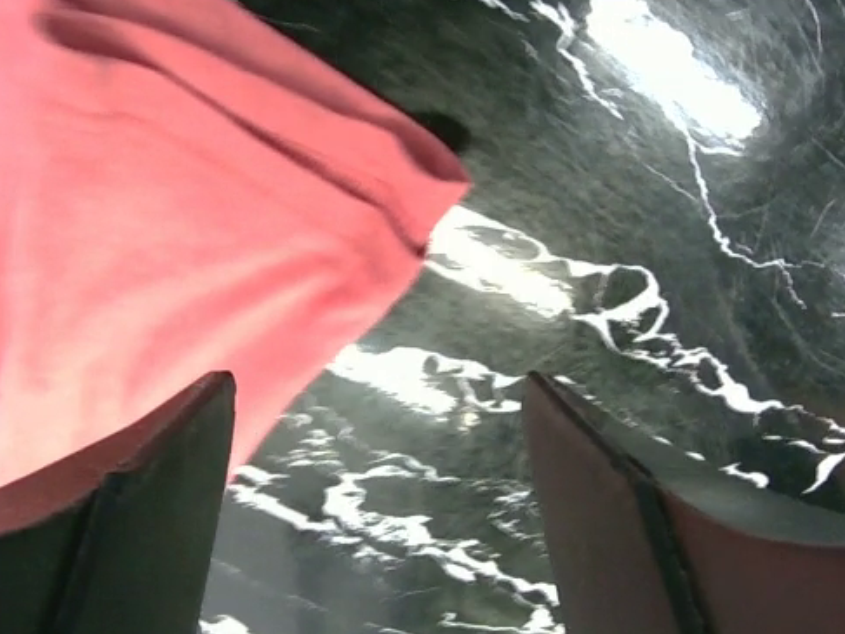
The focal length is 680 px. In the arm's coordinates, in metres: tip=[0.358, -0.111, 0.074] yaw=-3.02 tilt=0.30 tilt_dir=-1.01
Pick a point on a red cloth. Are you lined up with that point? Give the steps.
Red cloth: pixel (101, 193)
Where the gripper would land: (400, 268)
Offset right in the picture ≈ -0.089 m
Offset up in the picture ≈ 0.015 m
Picture right, in the arm's axes = (cos(yaw), sin(yaw)) = (cos(-3.02), sin(-3.02)) = (-0.993, -0.121)
Picture up, in the arm's axes = (-sin(yaw), cos(yaw)) = (0.121, -0.993)
Move = offset right × picture right + offset up × picture up = -0.089 × (-0.993, -0.121) + 0.015 × (0.121, -0.993) = (0.090, -0.004) m
Goal = tip + move = (0.358, -0.111) + (0.090, -0.004) = (0.448, -0.115) m
Distance to move = √(0.090² + (-0.004)²) = 0.090 m
Lined up (within 0.02 m)? 0.090 ≥ 0.02, so no
